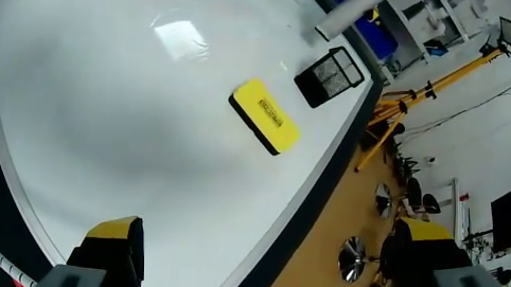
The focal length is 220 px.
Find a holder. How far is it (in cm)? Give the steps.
Pixel: (330, 74)
Endpoints: (317, 60), (339, 94)
Apparent size = √((339 − 317)² + (94 − 60)²) = 40 px
Actual size ≈ 7.3 cm
Distance = focal length × actual size / apparent size = 220 × 7.3 / 40 = 40.1 cm
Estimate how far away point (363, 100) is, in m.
0.592
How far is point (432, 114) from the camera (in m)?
2.054
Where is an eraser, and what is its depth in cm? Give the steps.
Pixel: (264, 115)
Endpoints: (240, 86), (290, 148)
Apparent size = √((290 − 240)² + (148 − 86)²) = 80 px
Actual size ≈ 11.2 cm
Distance = focal length × actual size / apparent size = 220 × 11.2 / 80 = 30.8 cm
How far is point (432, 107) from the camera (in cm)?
201.9
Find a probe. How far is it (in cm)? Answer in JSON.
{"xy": [351, 5], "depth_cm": 37.3}
